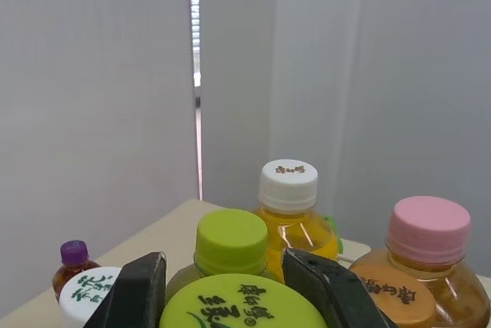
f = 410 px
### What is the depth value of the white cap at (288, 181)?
Around 19.9 centimetres.

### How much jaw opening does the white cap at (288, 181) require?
roughly 2.8 centimetres

